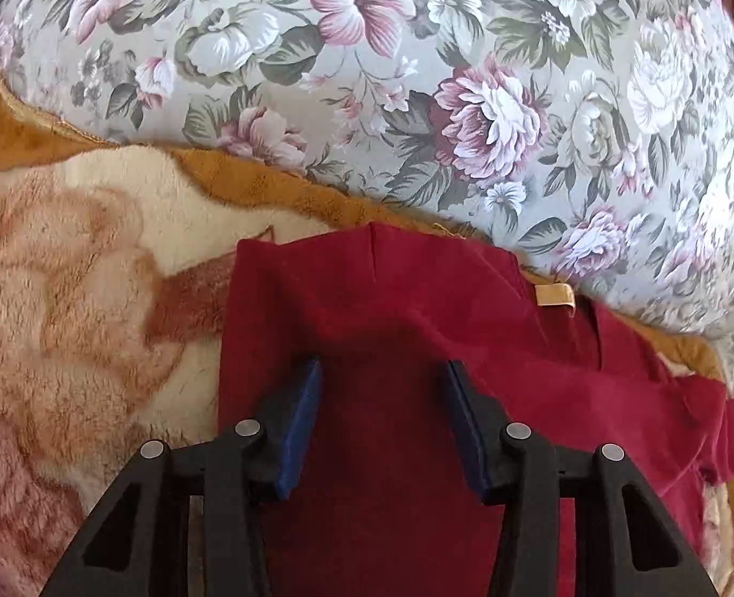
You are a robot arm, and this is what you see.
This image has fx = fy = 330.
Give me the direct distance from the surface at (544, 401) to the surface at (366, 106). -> 195mm
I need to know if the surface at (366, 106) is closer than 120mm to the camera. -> no
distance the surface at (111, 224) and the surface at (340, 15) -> 173mm
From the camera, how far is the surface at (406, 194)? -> 215mm
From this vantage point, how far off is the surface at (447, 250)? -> 187mm
